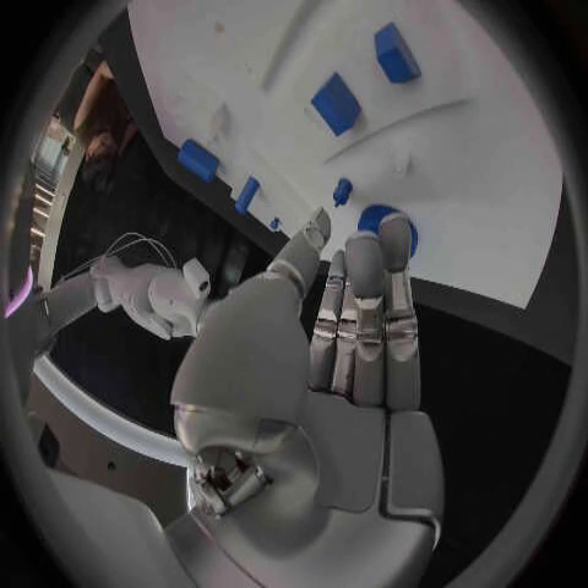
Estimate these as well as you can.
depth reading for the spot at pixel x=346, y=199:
13 cm
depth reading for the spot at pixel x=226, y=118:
12 cm
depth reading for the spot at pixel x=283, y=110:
9 cm
